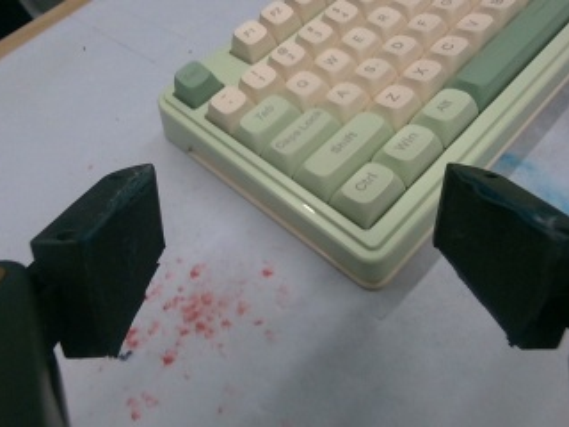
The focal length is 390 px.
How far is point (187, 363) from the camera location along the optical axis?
0.144 metres

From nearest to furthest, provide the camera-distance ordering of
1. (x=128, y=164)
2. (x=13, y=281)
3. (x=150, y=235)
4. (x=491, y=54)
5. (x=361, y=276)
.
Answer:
(x=13, y=281) → (x=150, y=235) → (x=361, y=276) → (x=491, y=54) → (x=128, y=164)

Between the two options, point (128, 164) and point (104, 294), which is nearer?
point (104, 294)

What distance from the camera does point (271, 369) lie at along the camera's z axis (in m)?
0.136

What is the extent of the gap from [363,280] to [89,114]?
21.2cm

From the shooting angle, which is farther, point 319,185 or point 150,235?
point 319,185

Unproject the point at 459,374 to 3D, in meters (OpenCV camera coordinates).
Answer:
(0.056, 0.051, 0.123)

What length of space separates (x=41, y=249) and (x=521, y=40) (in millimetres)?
188

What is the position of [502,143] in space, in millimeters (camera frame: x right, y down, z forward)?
(88, -28, 157)

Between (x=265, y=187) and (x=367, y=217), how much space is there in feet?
0.142

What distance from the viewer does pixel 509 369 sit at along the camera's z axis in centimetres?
12.1

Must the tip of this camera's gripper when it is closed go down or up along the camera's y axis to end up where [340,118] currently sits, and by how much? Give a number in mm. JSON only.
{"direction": "up", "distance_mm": 35}

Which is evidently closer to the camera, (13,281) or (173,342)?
(13,281)

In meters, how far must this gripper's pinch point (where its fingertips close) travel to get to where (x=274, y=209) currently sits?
0.056

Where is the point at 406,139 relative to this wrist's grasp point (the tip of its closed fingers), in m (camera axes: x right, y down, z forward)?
(0.042, -0.023, 0.037)

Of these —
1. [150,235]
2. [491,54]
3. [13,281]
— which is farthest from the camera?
[491,54]

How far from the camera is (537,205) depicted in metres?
0.080

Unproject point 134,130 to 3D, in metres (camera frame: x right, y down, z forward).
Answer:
(-0.091, -0.050, 0.232)

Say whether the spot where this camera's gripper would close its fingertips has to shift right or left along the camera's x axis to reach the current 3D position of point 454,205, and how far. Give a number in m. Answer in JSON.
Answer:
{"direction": "right", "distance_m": 0.039}

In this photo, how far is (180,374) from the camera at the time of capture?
14.2 cm

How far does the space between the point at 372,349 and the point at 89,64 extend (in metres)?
0.288

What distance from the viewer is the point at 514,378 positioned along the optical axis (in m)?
0.119

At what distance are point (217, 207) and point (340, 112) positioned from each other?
0.234 ft

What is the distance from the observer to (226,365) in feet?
0.460

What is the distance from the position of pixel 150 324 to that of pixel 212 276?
0.031 m

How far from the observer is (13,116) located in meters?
0.272

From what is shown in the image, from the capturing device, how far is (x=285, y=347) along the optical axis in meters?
0.140
